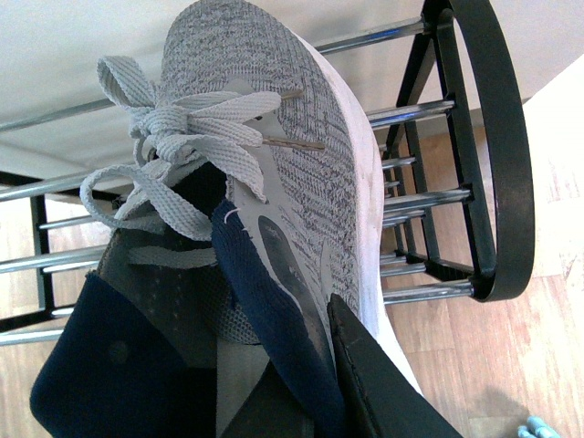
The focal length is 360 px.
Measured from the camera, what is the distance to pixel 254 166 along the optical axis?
0.09 m

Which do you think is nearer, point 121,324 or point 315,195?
point 121,324

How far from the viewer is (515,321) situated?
63.8cm

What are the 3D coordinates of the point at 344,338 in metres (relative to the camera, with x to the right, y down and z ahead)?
(0.011, 0.024, 0.076)

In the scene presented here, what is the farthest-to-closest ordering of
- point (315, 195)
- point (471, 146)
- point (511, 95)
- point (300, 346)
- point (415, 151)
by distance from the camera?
point (415, 151) > point (471, 146) > point (511, 95) > point (315, 195) > point (300, 346)

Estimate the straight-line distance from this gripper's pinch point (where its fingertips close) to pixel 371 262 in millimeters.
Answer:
36

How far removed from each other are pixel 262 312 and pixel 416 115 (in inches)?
8.06

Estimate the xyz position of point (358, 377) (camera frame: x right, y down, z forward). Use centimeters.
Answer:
(1.2, 2.8, 6.6)

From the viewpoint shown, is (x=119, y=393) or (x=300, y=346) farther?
(x=119, y=393)

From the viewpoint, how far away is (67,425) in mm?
79

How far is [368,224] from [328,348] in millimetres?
66

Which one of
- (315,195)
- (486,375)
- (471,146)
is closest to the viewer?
(315,195)

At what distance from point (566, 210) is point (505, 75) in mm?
595

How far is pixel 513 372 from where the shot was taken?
635 mm

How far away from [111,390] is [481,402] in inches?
28.74

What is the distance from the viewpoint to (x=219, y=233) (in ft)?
0.23

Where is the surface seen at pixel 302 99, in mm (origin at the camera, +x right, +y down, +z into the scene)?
(4, -44, 129)

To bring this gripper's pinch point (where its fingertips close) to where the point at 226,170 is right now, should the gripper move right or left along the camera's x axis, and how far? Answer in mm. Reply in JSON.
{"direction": "left", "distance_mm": 23}

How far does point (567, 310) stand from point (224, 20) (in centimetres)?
73.1

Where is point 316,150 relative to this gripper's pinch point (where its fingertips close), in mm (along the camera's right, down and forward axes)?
(0, -47, 22)

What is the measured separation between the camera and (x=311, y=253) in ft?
0.34

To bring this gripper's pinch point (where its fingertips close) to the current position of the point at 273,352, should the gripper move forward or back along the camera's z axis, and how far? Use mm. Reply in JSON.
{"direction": "back", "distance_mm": 37}

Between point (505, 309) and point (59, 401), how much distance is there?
28.30 inches

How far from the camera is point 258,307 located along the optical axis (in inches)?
2.58

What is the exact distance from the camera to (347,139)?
13.1 centimetres

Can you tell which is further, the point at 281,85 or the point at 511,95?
the point at 511,95

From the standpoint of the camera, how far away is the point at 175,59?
5.83 inches
